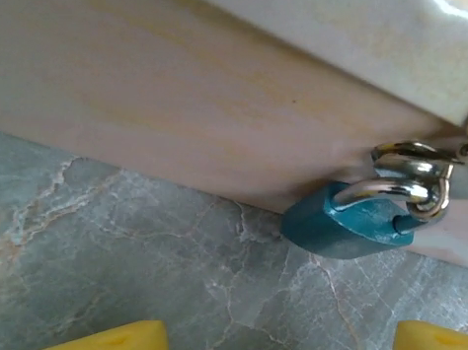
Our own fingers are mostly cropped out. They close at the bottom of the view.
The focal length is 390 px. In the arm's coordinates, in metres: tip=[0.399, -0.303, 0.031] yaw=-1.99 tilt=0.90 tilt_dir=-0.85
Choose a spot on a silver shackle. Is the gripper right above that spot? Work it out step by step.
Silver shackle: pixel (408, 182)
Spot straight below the gripper: (254, 338)
Gap right in the image ~ 0.008 m
Gap up in the image ~ 0.028 m
Image right, in the arm's axes = (cos(yaw), sin(yaw)) = (cos(-1.99), sin(-1.99)) = (-0.407, -0.913)
Image up, in the arm's axes = (-sin(yaw), cos(yaw)) = (0.913, -0.407)
Move = gap right * image right + gap up * image up = 0.008 * (-0.407, -0.913) + 0.028 * (0.913, -0.407) = (0.022, -0.019) m
New position = tip + move = (0.399, -0.303) + (0.022, -0.019) = (0.421, -0.322) m
Length of the move = sqrt(0.022**2 + (-0.019)**2) = 0.029 m
Lined up (within 0.02 m)? 0.029 >= 0.02, so no
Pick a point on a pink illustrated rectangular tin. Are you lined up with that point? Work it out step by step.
Pink illustrated rectangular tin: pixel (210, 76)
Spot straight below the gripper: (254, 338)
Gap right in the image ~ -0.030 m
Gap up in the image ~ 0.041 m
Image right, in the arm's axes = (cos(yaw), sin(yaw)) = (cos(-1.99), sin(-1.99)) = (-0.407, -0.913)
Image up, in the arm's axes = (-sin(yaw), cos(yaw)) = (0.913, -0.407)
Move = gap right * image right + gap up * image up = -0.030 * (-0.407, -0.913) + 0.041 * (0.913, -0.407) = (0.050, 0.011) m
New position = tip + move = (0.399, -0.303) + (0.050, 0.011) = (0.449, -0.292) m
Length of the move = sqrt(0.050**2 + 0.011**2) = 0.051 m
Lined up (within 0.02 m)? 0.051 >= 0.02, so no
